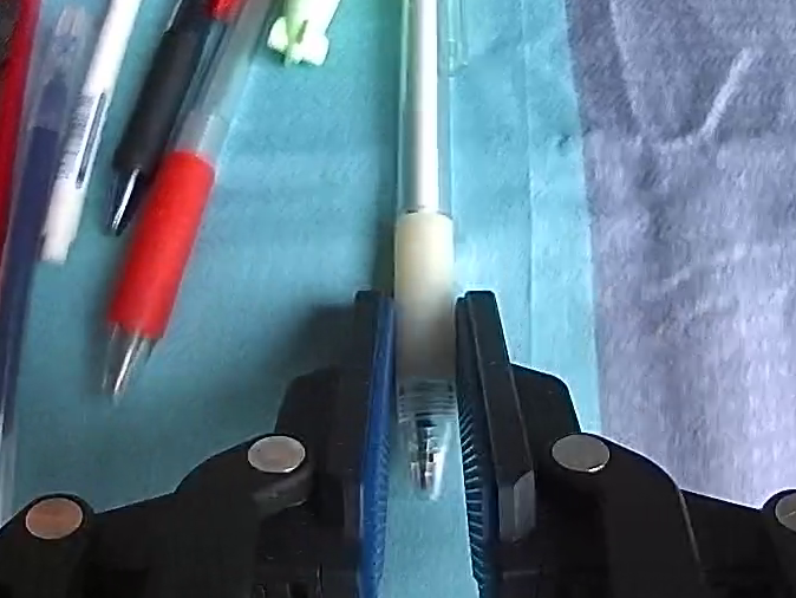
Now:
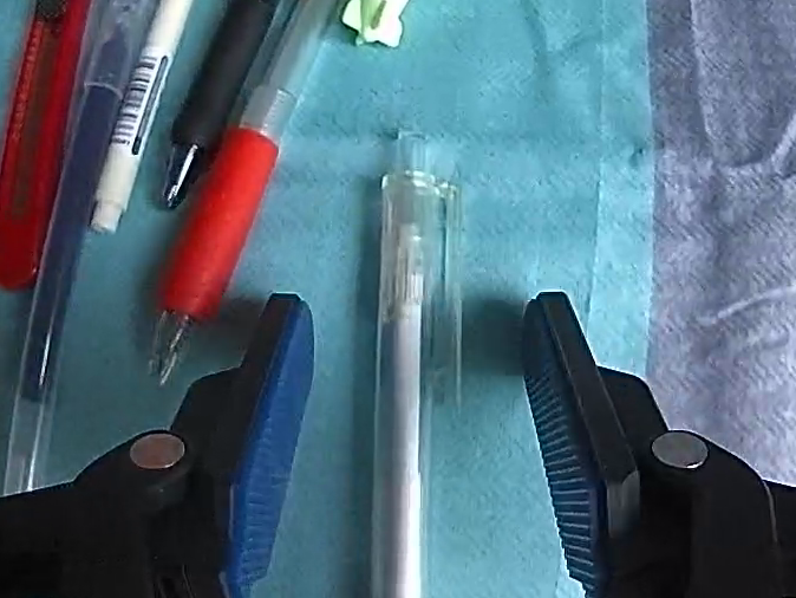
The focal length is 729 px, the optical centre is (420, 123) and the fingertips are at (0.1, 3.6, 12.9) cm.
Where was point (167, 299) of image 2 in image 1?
[116, 320]
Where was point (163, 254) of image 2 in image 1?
[111, 278]
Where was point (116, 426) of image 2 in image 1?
[78, 444]
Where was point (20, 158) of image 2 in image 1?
out of view
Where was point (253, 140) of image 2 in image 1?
[190, 162]
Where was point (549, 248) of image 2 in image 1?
[485, 241]
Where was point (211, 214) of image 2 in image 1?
[154, 236]
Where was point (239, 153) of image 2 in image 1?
[177, 176]
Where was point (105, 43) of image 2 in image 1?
[47, 85]
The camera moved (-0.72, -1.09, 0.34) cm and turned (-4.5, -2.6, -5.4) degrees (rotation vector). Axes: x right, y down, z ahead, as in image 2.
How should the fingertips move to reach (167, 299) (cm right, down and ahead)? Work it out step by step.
In image 1: (116, 320)
Lens distortion: large, but it mostly cancels out here
Corrected for the turn = (116, 320) rotated by (4.5, 2.6, 5.4) degrees = (145, 230)
Shift in y = 230 - 299 = -69 px
Pixels from centre = 230 - 123 = 107 px
Depth = (focal length · move down - pixels from centre · move ahead) / shift = (729 · (-1.09) - 107 · 0.34) / (-69) = (-794.61 - 36.38) / (-69) = -830.99 / (-69) = 12.0 cm
Right of the camera ≈ -4.5 cm
Down from the camera ≈ 3.1 cm
Offset = (right, down, depth) - fingertips = (-4.5, 3.1, 12.0) - (0.1, 3.6, 12.9) = (-4.6, -0.5, -0.9) cm
Is that point where the fingertips would close? maybe
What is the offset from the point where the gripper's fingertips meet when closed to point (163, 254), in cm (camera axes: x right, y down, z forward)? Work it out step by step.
In image 1: (111, 278)
Lens distortion: large, but it mostly cancels out here
Corrected for the turn = (111, 278) rotated by (4.5, 2.6, 5.4) degrees = (143, 190)
Shift in y = 190 - 254 = -64 px
Pixels from centre = 190 - 123 = 67 px
Depth = (focal length · move down - pixels from centre · move ahead) / shift = (729 · (-1.09) - 67 · 0.34) / (-64) = (-794.61 - 22.78) / (-64) = -817.39 / (-64) = 12.8 cm
Right of the camera ≈ -4.8 cm
Down from the camera ≈ 2.4 cm
Offset = (right, down, depth) - fingertips = (-4.8, 2.4, 12.8) - (0.1, 3.6, 12.9) = (-4.9, -1.2, -0.1) cm
Is that point where the fingertips would close? maybe
